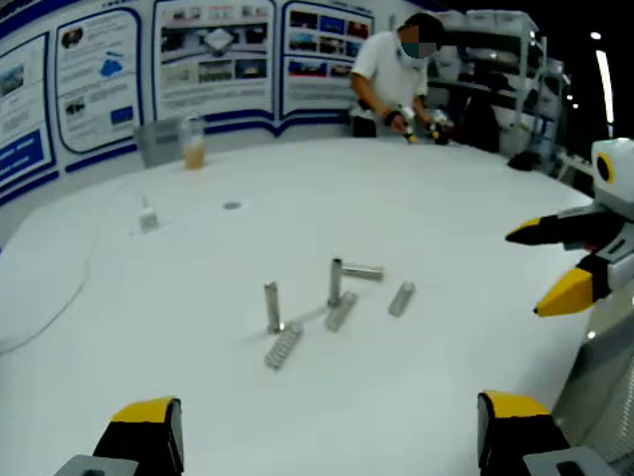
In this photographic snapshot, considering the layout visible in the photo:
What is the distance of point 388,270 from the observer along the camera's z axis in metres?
0.372

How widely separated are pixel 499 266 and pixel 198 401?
1.464 feet

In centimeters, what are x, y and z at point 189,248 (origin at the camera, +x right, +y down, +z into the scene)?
(-20.1, 1.2, 41.6)

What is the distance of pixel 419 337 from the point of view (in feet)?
0.870

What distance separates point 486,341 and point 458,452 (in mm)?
138

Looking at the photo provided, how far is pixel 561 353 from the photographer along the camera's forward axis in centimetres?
22.1

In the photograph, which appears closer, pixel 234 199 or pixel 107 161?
pixel 234 199

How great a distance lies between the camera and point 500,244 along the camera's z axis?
45.1 cm

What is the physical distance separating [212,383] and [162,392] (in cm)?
5.0

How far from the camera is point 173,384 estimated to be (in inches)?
8.21

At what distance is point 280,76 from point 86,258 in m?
2.190

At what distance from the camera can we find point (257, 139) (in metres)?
2.276

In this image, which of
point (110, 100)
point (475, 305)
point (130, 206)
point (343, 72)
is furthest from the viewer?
point (343, 72)

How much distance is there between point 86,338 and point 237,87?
2.185 meters

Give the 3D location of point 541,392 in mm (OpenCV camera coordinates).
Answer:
(226, 148, 185)

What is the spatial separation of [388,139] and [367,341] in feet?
4.375

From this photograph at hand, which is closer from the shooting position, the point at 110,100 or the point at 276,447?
the point at 276,447

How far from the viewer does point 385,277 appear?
35.7 cm

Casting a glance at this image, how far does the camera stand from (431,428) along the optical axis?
176 mm

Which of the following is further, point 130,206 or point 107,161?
point 107,161

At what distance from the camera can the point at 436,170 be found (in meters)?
0.887

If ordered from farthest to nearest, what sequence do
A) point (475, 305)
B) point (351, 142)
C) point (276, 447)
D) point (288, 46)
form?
1. point (288, 46)
2. point (351, 142)
3. point (475, 305)
4. point (276, 447)

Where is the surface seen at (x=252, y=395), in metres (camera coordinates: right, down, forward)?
(-0.056, 0.131, 0.208)
